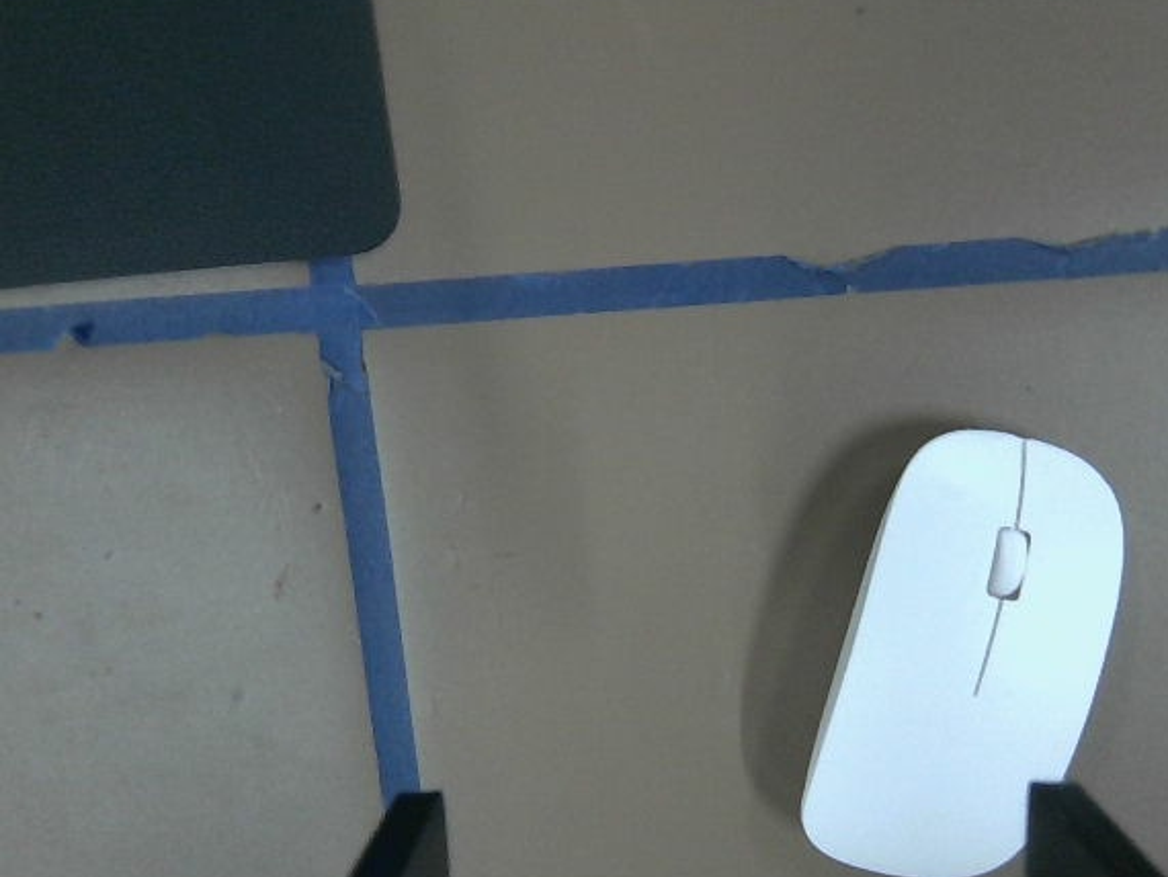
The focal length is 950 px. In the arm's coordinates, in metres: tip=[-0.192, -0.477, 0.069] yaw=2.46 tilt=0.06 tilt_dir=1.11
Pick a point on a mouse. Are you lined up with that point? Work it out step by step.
Mouse: pixel (972, 658)
Going straight down, the gripper lands at: (706, 660)
Offset right in the picture: about 0.058 m
Offset up in the picture: about 0.007 m
Picture right, in the arm's axes = (cos(yaw), sin(yaw)) = (cos(2.46), sin(2.46)) = (-0.777, 0.630)
Picture up, in the arm's axes = (-sin(yaw), cos(yaw)) = (-0.630, -0.777)
Move = offset right * picture right + offset up * picture up = 0.058 * (-0.777, 0.630) + 0.007 * (-0.630, -0.777) = (-0.049, 0.031) m
Goal = tip + move = (-0.192, -0.477) + (-0.049, 0.031) = (-0.241, -0.446) m
Length of the move = sqrt((-0.049)^2 + 0.031^2) = 0.058 m
Lined up (within 0.02 m)? 0.058 >= 0.02, so no
